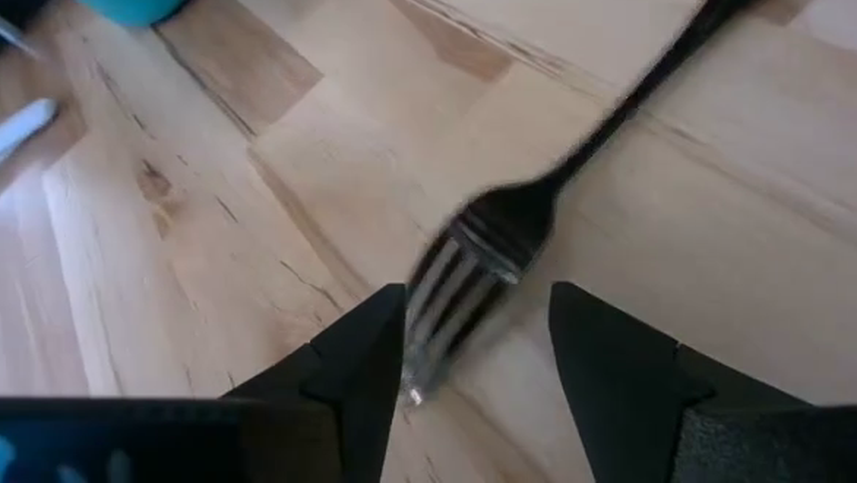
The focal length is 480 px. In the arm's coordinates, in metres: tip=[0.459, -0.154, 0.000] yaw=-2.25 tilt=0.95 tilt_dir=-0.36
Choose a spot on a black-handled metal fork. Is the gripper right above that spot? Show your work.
Black-handled metal fork: pixel (518, 215)
Going straight down, the gripper lands at: (485, 306)
Offset right in the picture ≈ 0.011 m
Offset up in the picture ≈ 0.020 m
Picture right, in the arm's axes = (cos(yaw), sin(yaw)) = (cos(-2.25), sin(-2.25)) = (-0.628, -0.778)
Picture up, in the arm's axes = (-sin(yaw), cos(yaw)) = (0.778, -0.628)
Move = offset right × picture right + offset up × picture up = 0.011 × (-0.628, -0.778) + 0.020 × (0.778, -0.628) = (0.009, -0.021) m
New position = tip + move = (0.459, -0.154) + (0.009, -0.021) = (0.468, -0.175) m
Length of the move = √(0.009² + (-0.021)²) = 0.023 m
Lined up (within 0.02 m)? 0.023 ≥ 0.02, so no
